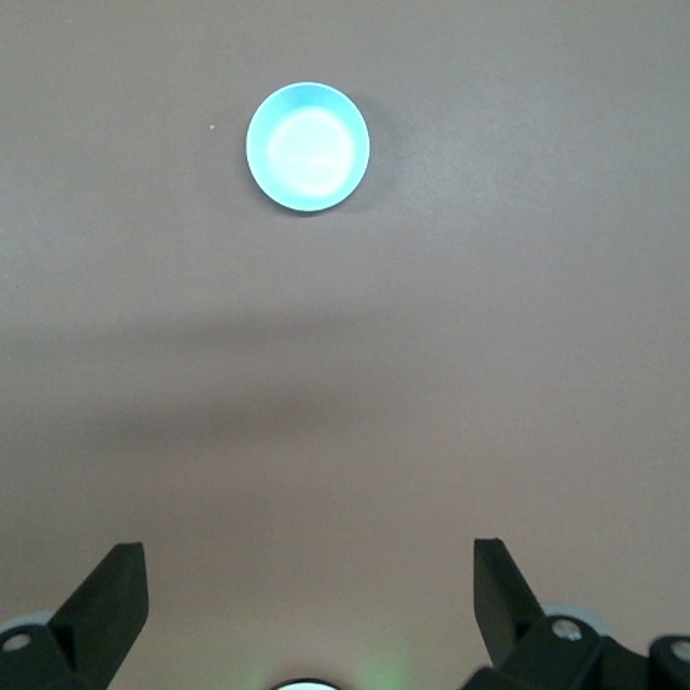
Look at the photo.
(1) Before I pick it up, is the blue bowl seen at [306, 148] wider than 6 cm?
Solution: Yep
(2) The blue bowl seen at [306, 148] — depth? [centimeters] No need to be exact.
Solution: Looking through the camera, the blue bowl seen at [306, 148] is about 58 cm away.
